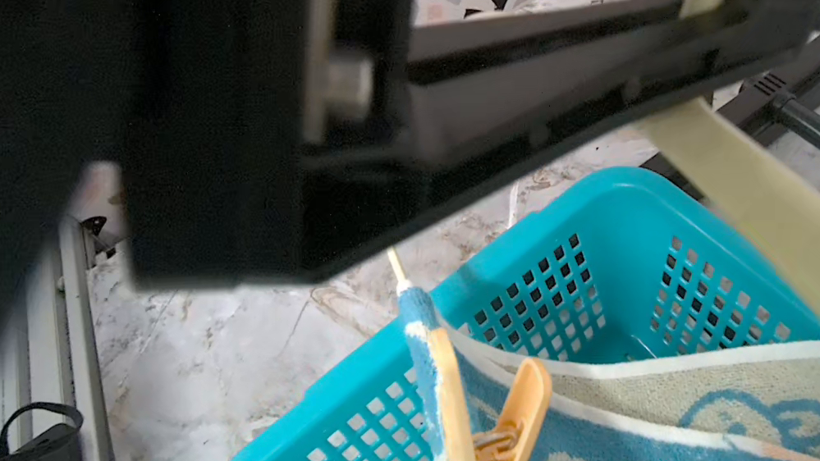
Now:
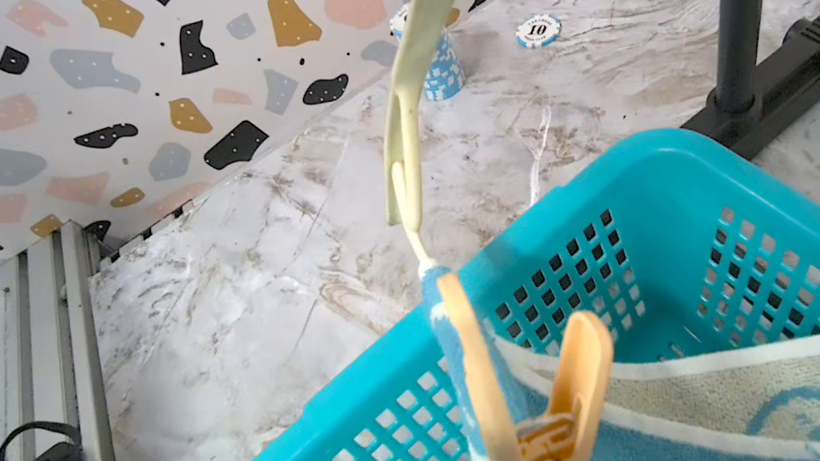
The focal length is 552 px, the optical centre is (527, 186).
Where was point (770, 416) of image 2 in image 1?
[698, 412]
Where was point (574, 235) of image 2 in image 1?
[545, 254]
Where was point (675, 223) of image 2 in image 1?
[633, 249]
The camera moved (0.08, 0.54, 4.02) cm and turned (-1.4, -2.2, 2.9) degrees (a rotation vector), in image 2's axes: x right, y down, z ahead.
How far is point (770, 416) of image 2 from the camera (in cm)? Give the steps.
Match in image 1: (698, 412)
Lens distortion: small, but non-square pixels can throw off triangulation
Depth ≈ 19.8 cm
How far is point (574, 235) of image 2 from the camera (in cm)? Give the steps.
Match in image 1: (545, 254)
Lens distortion: small
Without the rotation = (545, 254) rotated by (1.4, 2.2, -2.9) degrees = (569, 239)
Disparity in x = 569 − 574 = -5 px, too small to triangulate
Depth ≈ 25.4 cm
